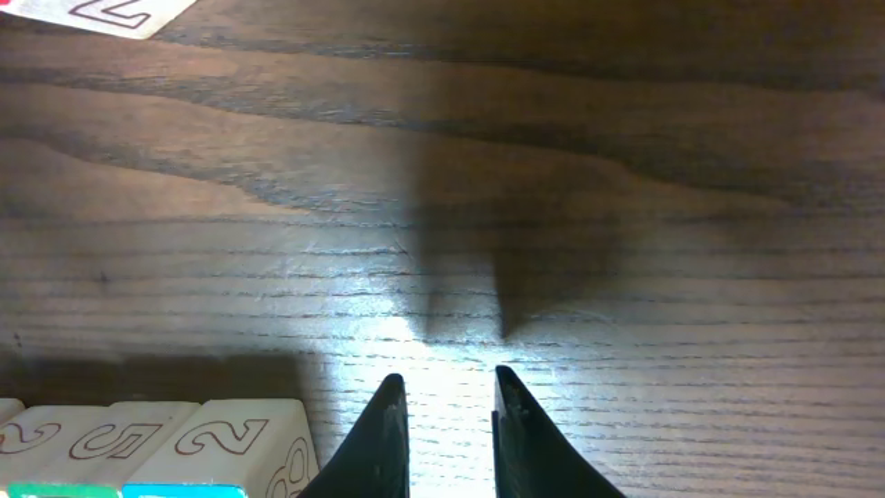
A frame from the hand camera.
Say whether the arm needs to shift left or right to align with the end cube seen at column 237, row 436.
left
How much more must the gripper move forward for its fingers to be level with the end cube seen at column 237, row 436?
0.7 centimetres
